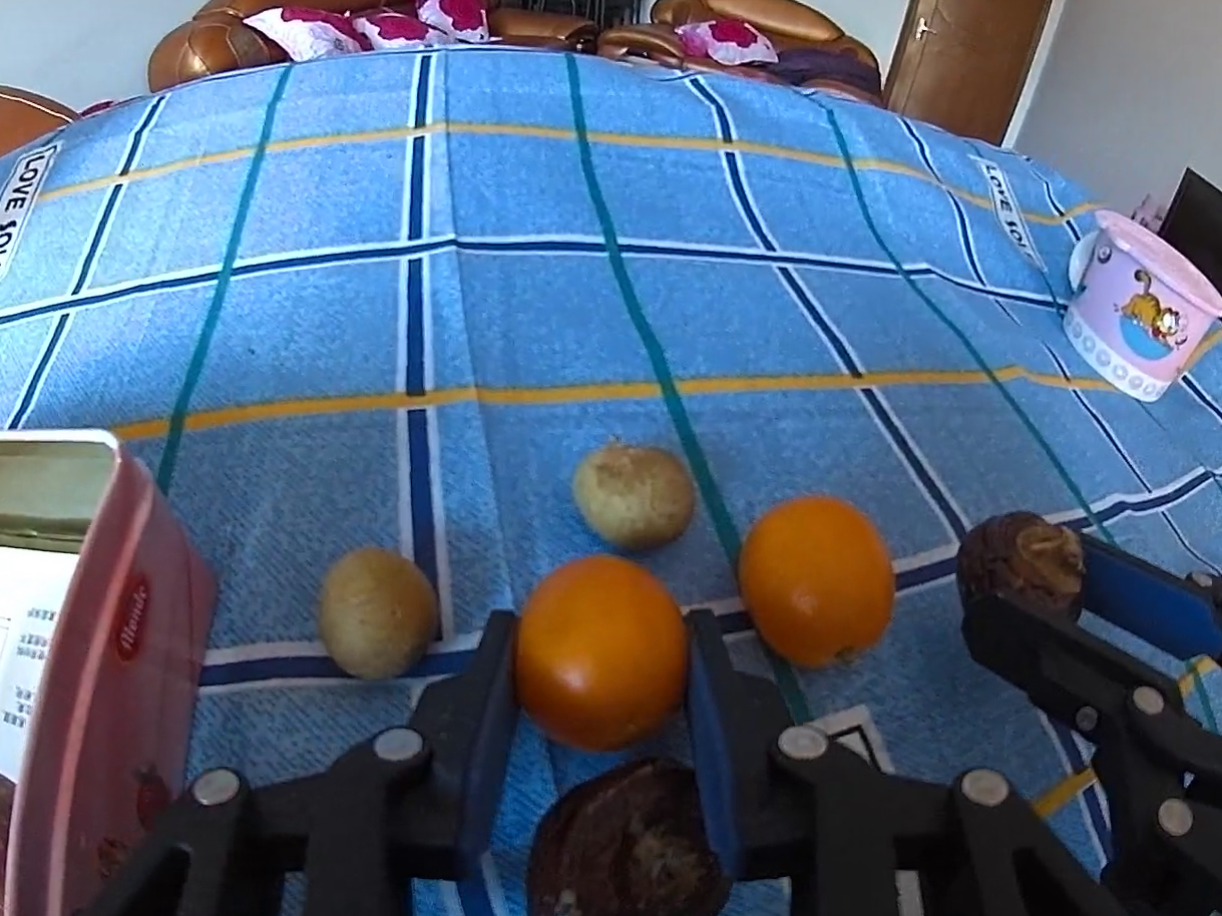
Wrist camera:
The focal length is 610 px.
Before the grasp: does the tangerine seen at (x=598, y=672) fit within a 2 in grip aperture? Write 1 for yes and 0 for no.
1
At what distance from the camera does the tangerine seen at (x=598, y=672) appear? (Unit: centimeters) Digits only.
9.9
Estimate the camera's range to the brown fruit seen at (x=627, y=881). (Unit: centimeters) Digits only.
8.0
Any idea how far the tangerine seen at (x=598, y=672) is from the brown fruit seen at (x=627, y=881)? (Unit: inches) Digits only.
1.4
